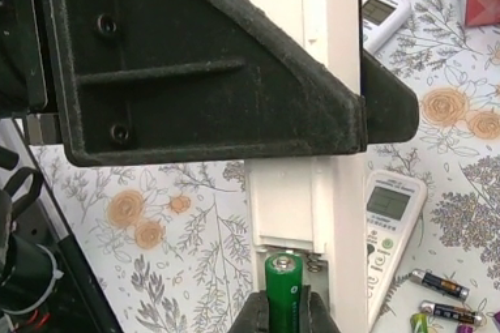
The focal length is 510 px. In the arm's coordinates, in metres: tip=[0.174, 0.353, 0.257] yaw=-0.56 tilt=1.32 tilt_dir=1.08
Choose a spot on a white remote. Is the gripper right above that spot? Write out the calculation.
White remote: at (291, 201)
Spot straight below the gripper: (286, 305)
Error right in the picture ~ 0.007 m
Error up in the picture ~ 0.021 m
Picture right, in the arm's axes = (cos(yaw), sin(yaw)) = (cos(-0.56), sin(-0.56)) = (0.847, -0.531)
Picture up, in the arm's axes = (-sin(yaw), cos(yaw)) = (0.531, 0.847)
Move = error right * picture right + error up * picture up = 0.007 * (0.847, -0.531) + 0.021 * (0.531, 0.847) = (0.017, 0.014) m
New position = tip + move = (0.174, 0.353) + (0.017, 0.014) = (0.191, 0.367) m
Distance to move = sqrt(0.017**2 + 0.014**2) = 0.022 m
Lined up (within 0.02 m)? 0.022 >= 0.02, so no
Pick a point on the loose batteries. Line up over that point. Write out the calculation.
Loose batteries: at (448, 312)
Spot straight below the gripper: (286, 305)
Error right in the picture ~ 0.056 m
Error up in the picture ~ 0.062 m
Picture right, in the arm's axes = (cos(yaw), sin(yaw)) = (cos(-0.56), sin(-0.56)) = (0.847, -0.531)
Picture up, in the arm's axes = (-sin(yaw), cos(yaw)) = (0.531, 0.847)
Move = error right * picture right + error up * picture up = 0.056 * (0.847, -0.531) + 0.062 * (0.531, 0.847) = (0.080, 0.023) m
New position = tip + move = (0.174, 0.353) + (0.080, 0.023) = (0.254, 0.376) m
Distance to move = sqrt(0.080**2 + 0.023**2) = 0.083 m
Lined up before the move (within 0.02 m)? 0.083 >= 0.02, so no
